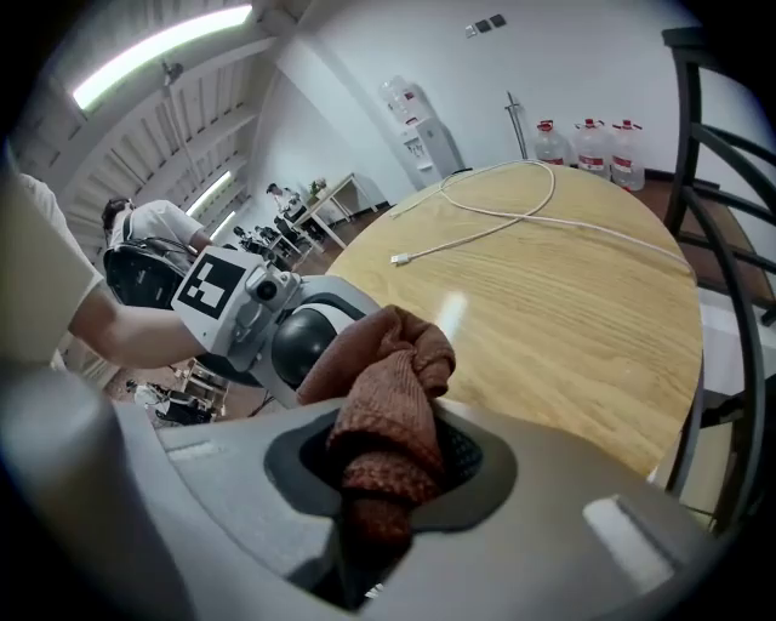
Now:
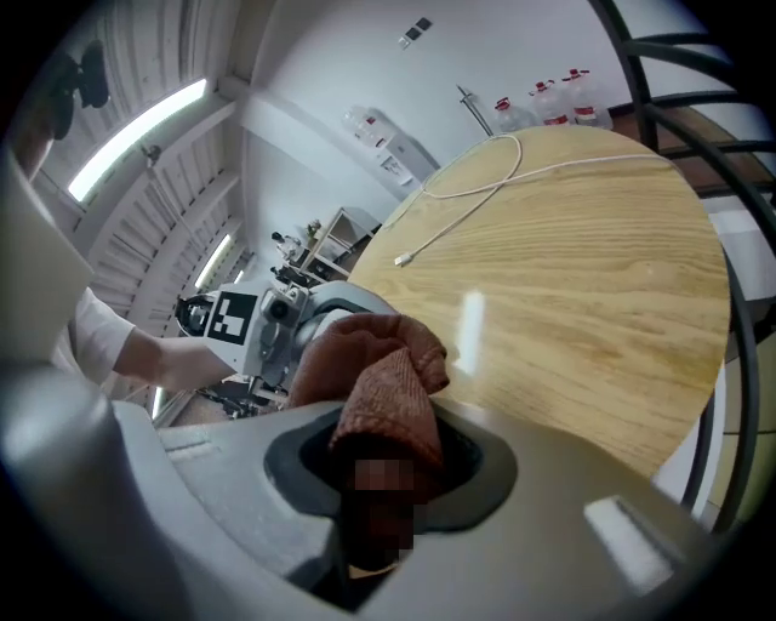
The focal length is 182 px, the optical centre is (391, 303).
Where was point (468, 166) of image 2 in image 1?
[494, 183]
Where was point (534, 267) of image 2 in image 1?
[525, 322]
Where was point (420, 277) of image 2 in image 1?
[412, 285]
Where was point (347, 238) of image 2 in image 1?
[349, 205]
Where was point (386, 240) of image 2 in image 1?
[388, 230]
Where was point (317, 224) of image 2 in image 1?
[322, 184]
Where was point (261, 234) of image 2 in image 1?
[263, 178]
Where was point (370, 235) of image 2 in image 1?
[373, 211]
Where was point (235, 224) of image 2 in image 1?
[239, 162]
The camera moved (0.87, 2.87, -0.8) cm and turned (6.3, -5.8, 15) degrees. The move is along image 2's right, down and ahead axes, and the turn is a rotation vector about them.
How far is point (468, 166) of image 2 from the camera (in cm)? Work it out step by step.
Match in image 1: (494, 183)
Lens distortion: too large to triangulate
Depth: about 28.9 cm
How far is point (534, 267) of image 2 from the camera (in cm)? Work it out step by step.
Match in image 1: (525, 322)
Lens distortion: too large to triangulate
Depth: about 12.9 cm
